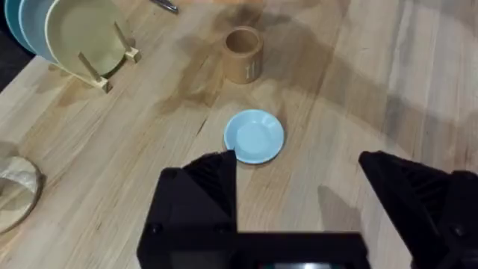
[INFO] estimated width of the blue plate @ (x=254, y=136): 3.1 in
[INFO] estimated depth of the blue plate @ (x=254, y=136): 14.4 in
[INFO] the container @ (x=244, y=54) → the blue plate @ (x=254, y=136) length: 4.3 in
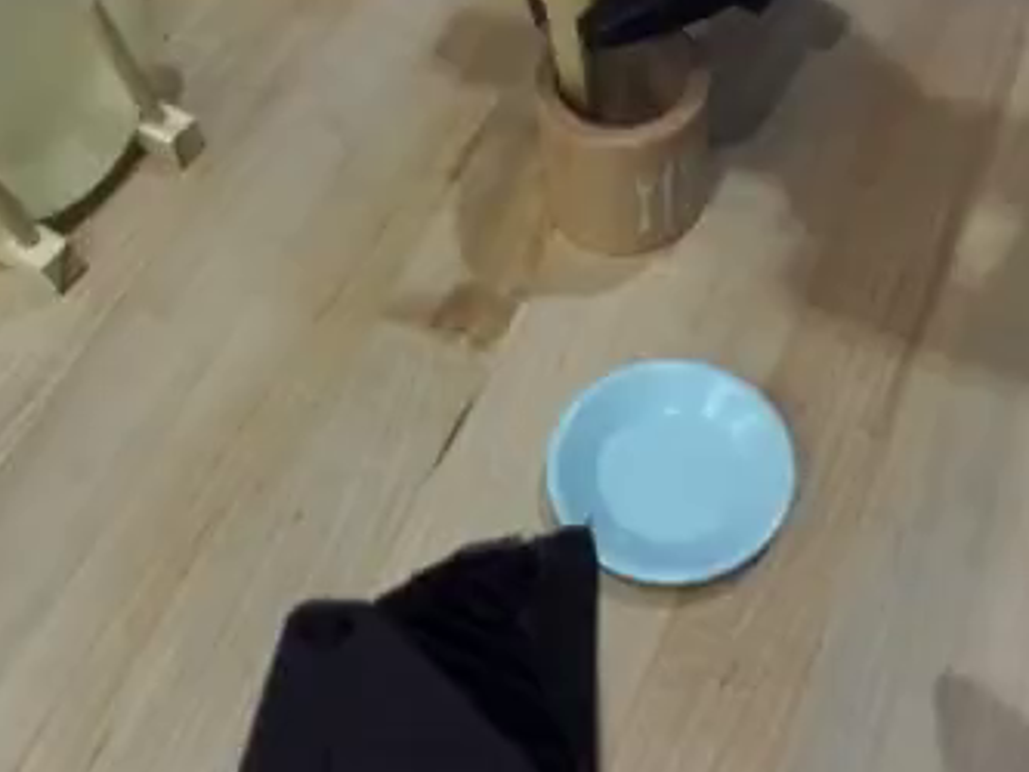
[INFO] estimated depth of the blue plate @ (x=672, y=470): 14.4 in
